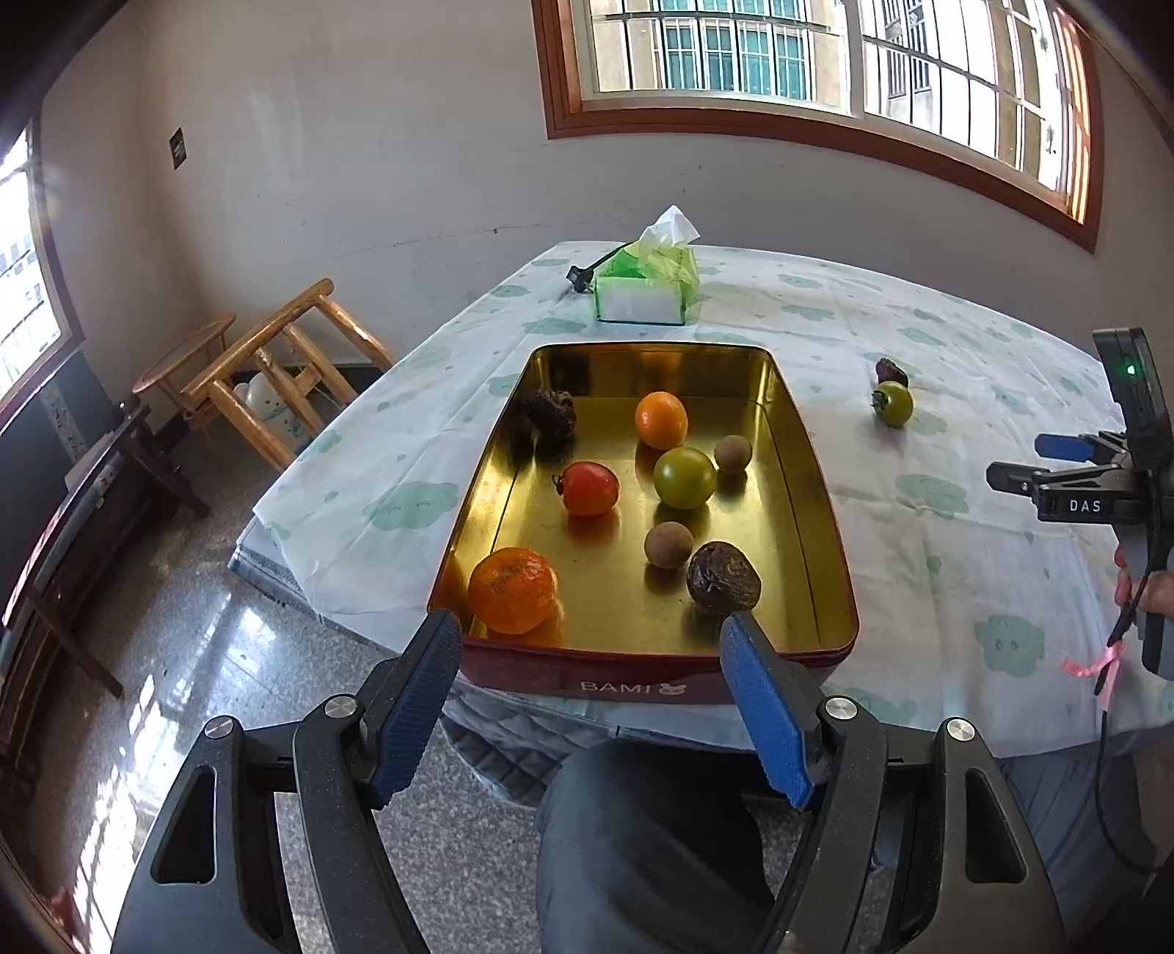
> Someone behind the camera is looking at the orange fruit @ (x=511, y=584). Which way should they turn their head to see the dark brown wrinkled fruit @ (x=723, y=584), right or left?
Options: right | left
right
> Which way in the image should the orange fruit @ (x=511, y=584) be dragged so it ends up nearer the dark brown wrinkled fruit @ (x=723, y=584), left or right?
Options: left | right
right
